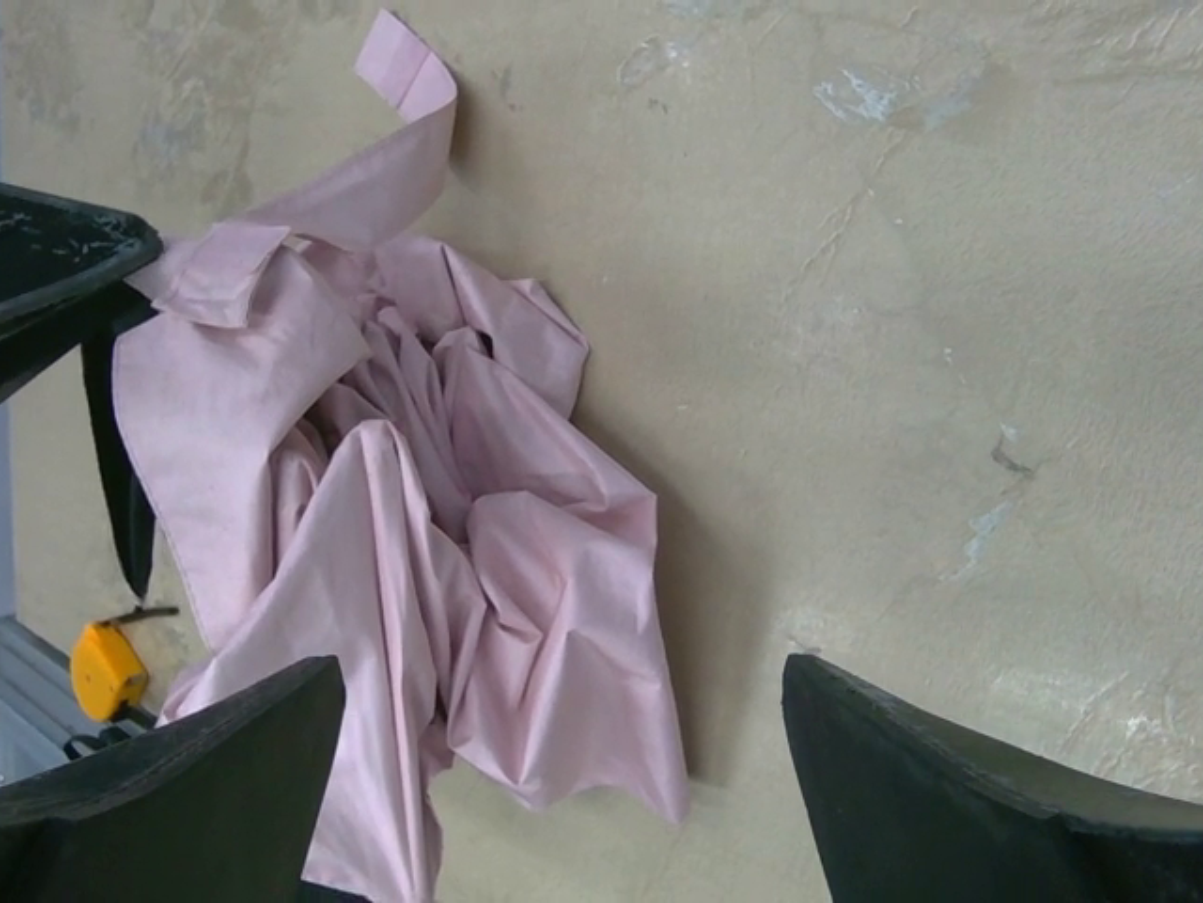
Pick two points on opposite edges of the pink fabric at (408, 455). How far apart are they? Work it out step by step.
Physical size ≈ 13.1 cm
Endpoints: (150, 494), (576, 430)
Size in pixels = √((576 − 150)² + (494 − 430)²) = 431 px
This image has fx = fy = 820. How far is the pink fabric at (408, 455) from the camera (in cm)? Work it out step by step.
Distance = focal length × physical size ÷ size in pixels = 820 × 13.1 ÷ 431 = 24.9 cm
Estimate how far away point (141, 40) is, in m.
0.464
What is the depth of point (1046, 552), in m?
0.226
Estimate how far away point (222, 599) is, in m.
0.227
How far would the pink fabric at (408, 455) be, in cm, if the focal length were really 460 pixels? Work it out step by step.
Distance = focal length × physical size ÷ size in pixels = 460 × 13.1 ÷ 431 = 14.0 cm
